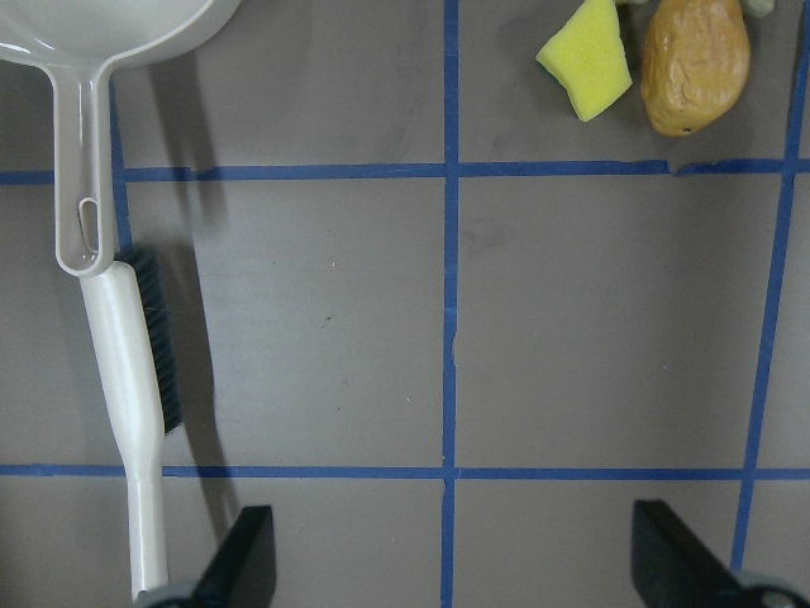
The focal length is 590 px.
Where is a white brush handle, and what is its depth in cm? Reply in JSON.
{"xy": [110, 291], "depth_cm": 38.7}
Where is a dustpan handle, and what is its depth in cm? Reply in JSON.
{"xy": [82, 171], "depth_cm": 35.6}
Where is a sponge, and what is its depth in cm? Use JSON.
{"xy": [584, 56], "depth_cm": 37.0}
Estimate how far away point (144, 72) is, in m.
0.413
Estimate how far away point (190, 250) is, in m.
0.438
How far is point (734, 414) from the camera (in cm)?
45.0
